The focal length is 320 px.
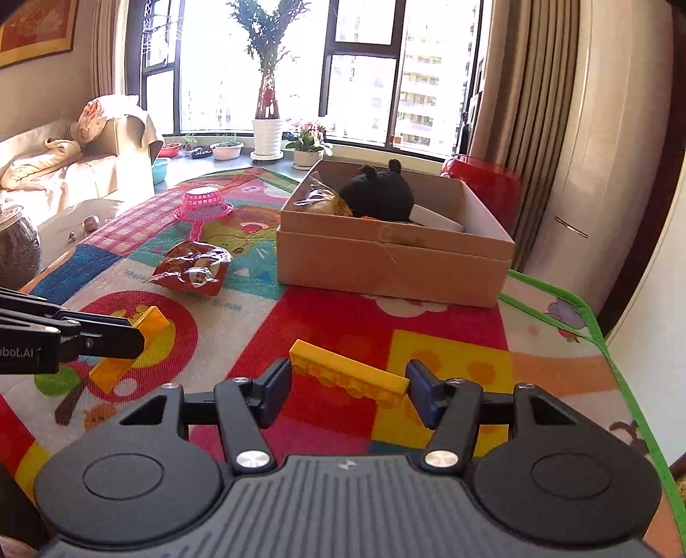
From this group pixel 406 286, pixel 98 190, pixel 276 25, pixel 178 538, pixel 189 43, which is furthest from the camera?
pixel 189 43

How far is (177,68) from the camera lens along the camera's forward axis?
277.8 cm

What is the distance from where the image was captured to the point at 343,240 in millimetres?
252

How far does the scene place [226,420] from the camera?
71 mm

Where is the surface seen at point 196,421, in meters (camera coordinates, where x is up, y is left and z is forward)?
(-0.040, 0.046, 0.084)

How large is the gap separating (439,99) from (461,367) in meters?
3.016

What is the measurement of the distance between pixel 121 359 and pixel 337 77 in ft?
10.564

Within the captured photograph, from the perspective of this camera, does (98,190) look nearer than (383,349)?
No

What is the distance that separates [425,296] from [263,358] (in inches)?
5.83

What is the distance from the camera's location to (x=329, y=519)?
39 mm

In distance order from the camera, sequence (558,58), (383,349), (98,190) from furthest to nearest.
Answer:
(98,190), (558,58), (383,349)

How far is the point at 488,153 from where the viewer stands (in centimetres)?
101.4

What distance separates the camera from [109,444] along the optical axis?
1.90 inches

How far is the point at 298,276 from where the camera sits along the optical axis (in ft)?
0.906

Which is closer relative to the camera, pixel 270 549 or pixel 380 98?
pixel 270 549

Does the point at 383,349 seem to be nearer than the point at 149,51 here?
Yes

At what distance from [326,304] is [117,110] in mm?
1803

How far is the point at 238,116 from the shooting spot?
3028 mm

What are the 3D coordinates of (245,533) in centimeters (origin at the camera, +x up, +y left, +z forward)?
(-3.5, 1.5, 3.5)

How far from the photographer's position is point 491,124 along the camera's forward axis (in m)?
0.949

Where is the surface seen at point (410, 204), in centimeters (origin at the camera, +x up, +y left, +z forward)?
(10.2, -7.4, 36.3)

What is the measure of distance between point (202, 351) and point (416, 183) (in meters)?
0.328

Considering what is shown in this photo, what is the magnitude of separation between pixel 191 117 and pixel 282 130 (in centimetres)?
148.2
